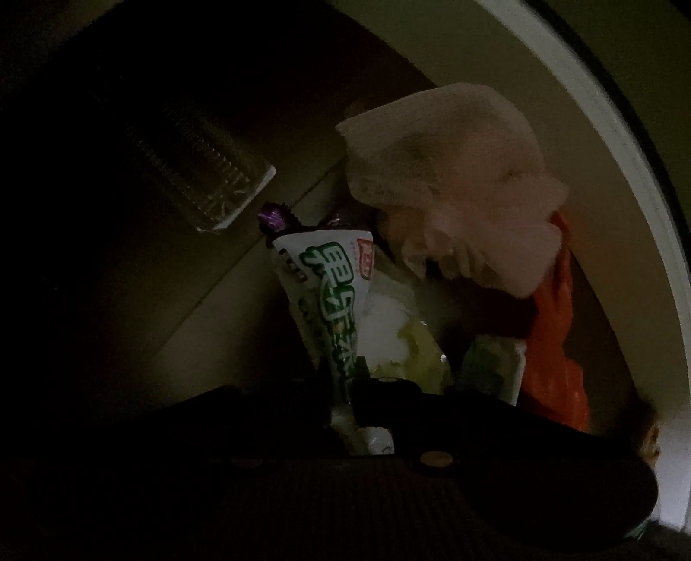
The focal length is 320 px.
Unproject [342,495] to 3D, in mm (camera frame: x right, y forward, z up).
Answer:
(-1, 54, -40)

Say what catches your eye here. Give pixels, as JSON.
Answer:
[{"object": "purple wrapper", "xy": [274, 216]}, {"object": "green-and-white snack packet", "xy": [328, 294]}, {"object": "clear ribbed plastic container", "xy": [203, 173]}, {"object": "crumpled pale tissue", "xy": [449, 190]}]

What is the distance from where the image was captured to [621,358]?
264mm

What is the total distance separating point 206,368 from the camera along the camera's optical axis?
21.8 cm

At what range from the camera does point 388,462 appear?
0.06 metres

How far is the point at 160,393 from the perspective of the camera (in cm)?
21.3

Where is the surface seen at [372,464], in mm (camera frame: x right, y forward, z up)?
(5, 64, -38)

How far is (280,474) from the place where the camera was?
0.06 metres

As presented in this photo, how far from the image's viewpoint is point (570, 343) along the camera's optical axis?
0.25 meters

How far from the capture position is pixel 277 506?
5.0 centimetres

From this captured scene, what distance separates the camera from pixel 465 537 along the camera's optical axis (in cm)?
4.1
